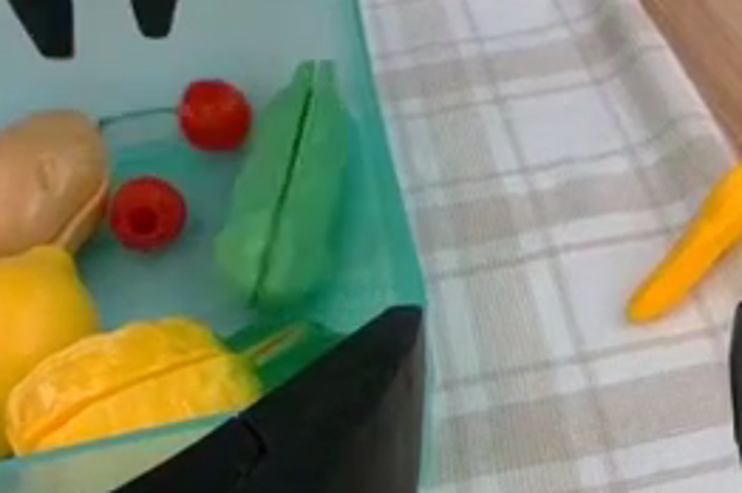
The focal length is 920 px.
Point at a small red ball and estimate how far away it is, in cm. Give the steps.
Position in the image: (148, 213)
Endpoints: (109, 213), (185, 213)
Span in pixels = 185 − 109 = 76 px
Actual span ≈ 2.3 cm
Depth = focal length × actual span ÷ span in pixels = 920 × 2.3 ÷ 76 = 27.8 cm
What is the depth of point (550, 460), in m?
0.23
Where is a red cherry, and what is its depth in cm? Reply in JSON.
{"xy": [216, 111], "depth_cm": 31.2}
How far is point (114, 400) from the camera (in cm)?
20.2
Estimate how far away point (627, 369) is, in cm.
24.5
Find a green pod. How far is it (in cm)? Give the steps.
Position in the image: (273, 245)
Endpoints: (239, 178), (340, 191)
Span in pixels = √((340 − 239)² + (191 − 178)²) = 102 px
Actual span ≈ 3.0 cm
Depth = focal length × actual span ÷ span in pixels = 920 × 3.0 ÷ 102 = 27.1 cm
